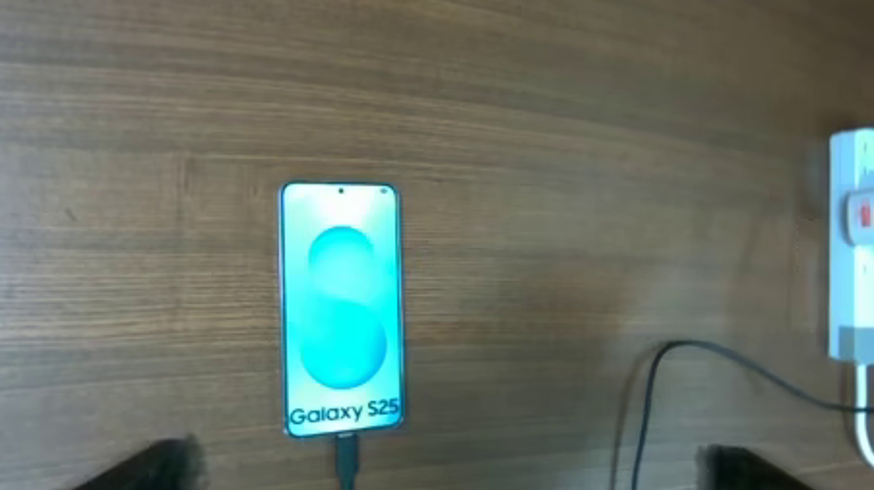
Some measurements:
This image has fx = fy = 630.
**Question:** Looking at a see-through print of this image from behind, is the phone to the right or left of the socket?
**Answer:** Right.

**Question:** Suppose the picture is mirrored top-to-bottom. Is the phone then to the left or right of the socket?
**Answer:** Left.

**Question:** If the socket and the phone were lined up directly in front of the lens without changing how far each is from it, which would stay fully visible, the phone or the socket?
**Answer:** The phone.

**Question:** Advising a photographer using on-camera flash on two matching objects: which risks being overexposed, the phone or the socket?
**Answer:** The phone.

